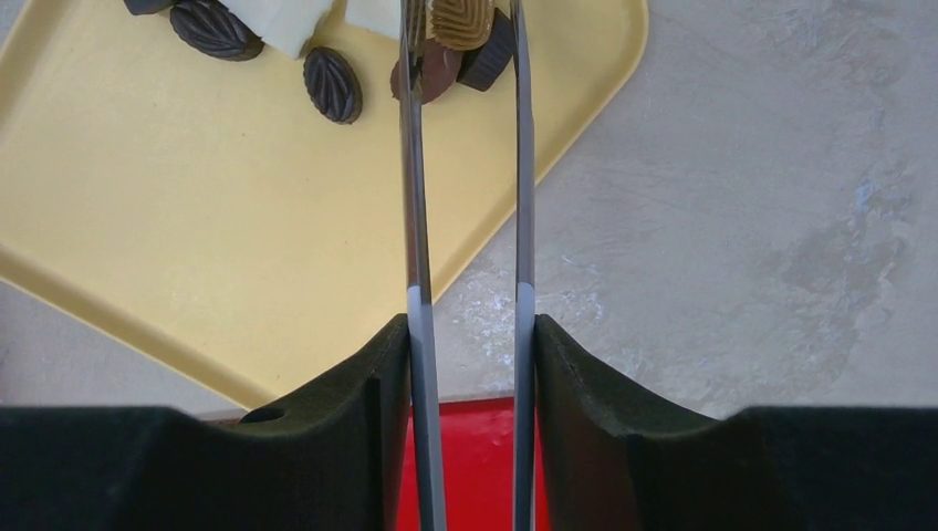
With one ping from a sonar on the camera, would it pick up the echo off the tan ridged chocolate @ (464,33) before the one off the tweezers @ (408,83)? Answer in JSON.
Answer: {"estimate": "no"}
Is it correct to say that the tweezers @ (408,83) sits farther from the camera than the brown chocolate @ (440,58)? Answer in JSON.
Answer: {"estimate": "no"}
